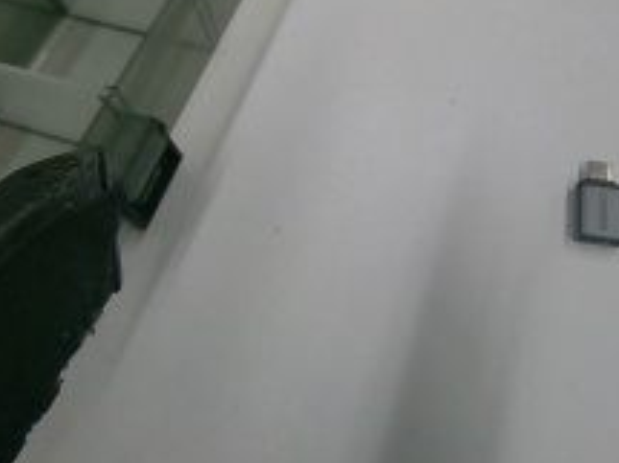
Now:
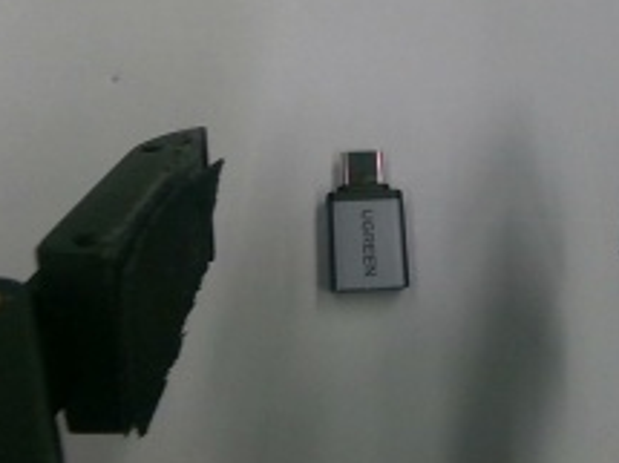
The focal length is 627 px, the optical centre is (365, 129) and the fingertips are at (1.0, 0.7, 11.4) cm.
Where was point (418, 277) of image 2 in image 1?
out of view
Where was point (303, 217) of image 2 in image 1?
[560, 194]
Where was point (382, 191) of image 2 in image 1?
[612, 184]
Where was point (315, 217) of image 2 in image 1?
[566, 196]
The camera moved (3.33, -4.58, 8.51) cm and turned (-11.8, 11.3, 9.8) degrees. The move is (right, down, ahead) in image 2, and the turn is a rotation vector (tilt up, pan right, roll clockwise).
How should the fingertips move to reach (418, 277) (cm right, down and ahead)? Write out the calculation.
In image 1: out of view, so can't triangulate
Depth ≈ 12.3 cm
Right of the camera = (x - centre x) × depth / focal length = (418 - 365) × 12.3 / 627 = 1.0 cm
Down from the camera = (y - centre y) × depth / focal length = (277 - 129) × 12.3 / 627 = 2.9 cm
From the fingertips = (right, down, depth) - fingertips = (1.0, 2.9, 12.3) - (1.0, 0.7, 11.4) = (0.0, 2.2, 0.9) cm
Is that point where the fingertips would close? no
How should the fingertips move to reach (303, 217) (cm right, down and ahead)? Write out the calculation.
In image 1: (560, 194)
Lens distortion: small
Without the rotation = (560, 194) rotated by (11.8, -11.3, -9.8) degrees = (428, 42)
Shift in y = 42 - 217 = -175 px
Pixels from centre = 42 - 129 = -87 px
Depth = (focal length × move down - pixels from centre × move ahead) / shift = (627 × (-4.58) - (-87) × 8.51) / (-175) = (-2871.66 - (-740.37)) / (-175) = -2131.29 / (-175) = 12.2 cm
Right of the camera = (x - centre x) × depth / focal length = (303 - 365) × 12.2 / 627 = -1.2 cm
Down from the camera = (y - centre y) × depth / focal length = (217 - 129) × 12.2 / 627 = 1.7 cm
From the fingertips = (right, down, depth) - fingertips = (-1.2, 1.7, 12.2) - (1.0, 0.7, 11.4) = (-2.2, 1.0, 0.8) cm
Is that point where the fingertips would close? maybe
